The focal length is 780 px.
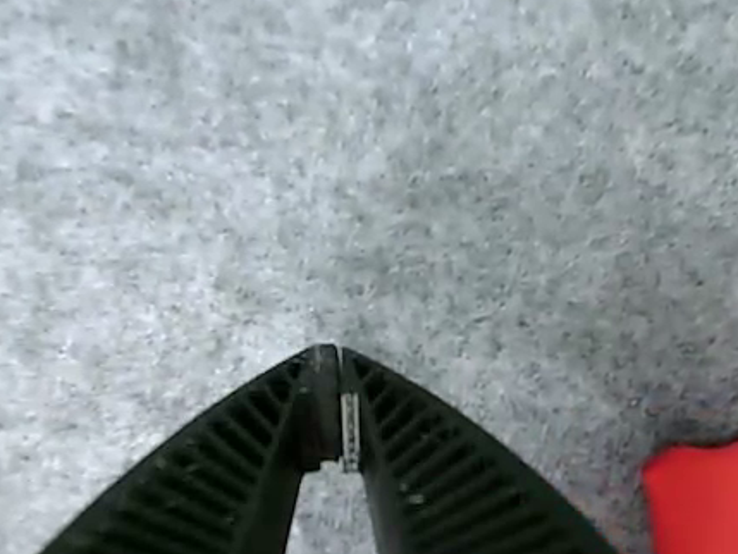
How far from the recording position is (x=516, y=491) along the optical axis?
87 mm

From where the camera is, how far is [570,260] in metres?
0.120

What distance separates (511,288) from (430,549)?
0.166ft

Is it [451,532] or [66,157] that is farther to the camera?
[66,157]

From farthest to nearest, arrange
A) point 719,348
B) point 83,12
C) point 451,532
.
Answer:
point 719,348
point 83,12
point 451,532

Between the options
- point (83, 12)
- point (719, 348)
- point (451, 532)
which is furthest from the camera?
point (719, 348)

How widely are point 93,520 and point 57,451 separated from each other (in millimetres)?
51

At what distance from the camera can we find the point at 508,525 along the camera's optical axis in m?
0.083

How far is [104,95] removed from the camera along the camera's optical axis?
4.28 inches

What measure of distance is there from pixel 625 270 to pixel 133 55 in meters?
0.079

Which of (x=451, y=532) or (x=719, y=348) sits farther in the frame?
(x=719, y=348)

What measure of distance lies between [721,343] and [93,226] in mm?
99

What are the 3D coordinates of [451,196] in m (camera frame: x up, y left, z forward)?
(0.012, -0.012, 0.115)

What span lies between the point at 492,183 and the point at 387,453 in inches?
1.71

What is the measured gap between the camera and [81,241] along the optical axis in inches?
4.58

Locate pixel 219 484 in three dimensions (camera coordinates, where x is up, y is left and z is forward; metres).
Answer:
(-0.023, 0.017, 0.090)

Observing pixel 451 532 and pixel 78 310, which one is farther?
pixel 78 310

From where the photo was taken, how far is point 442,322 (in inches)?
4.83

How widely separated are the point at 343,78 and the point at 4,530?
0.094 metres

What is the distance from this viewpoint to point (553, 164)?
11.4 centimetres

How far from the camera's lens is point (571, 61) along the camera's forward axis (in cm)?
10.9

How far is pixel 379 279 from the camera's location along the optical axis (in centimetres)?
12.0

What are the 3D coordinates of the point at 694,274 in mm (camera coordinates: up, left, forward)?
(0, -50, 121)
